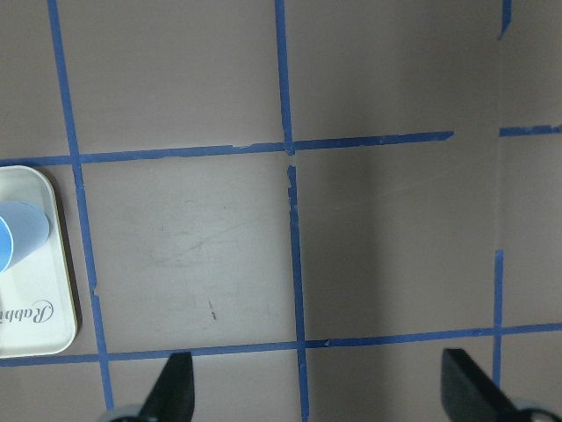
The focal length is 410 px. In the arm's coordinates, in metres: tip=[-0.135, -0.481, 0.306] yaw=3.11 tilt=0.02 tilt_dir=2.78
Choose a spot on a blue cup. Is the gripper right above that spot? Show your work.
Blue cup: pixel (24, 224)
Going straight down, the gripper lands at: (289, 229)
Gap right in the image: about -0.274 m
Gap up in the image: about 0.019 m
Image right, in the arm's axes = (cos(yaw), sin(yaw)) = (cos(3.11), sin(3.11)) = (-1.000, 0.032)
Image up, in the arm's axes = (-sin(yaw), cos(yaw)) = (-0.032, -1.000)
Move = gap right * image right + gap up * image up = -0.274 * (-1.000, 0.032) + 0.019 * (-0.032, -1.000) = (0.273, -0.028) m
Goal = tip + move = (-0.135, -0.481) + (0.273, -0.028) = (0.138, -0.509) m
Distance to move = sqrt(0.273^2 + (-0.028)^2) = 0.274 m
Lined up (within 0.02 m)? 0.274 >= 0.02, so no
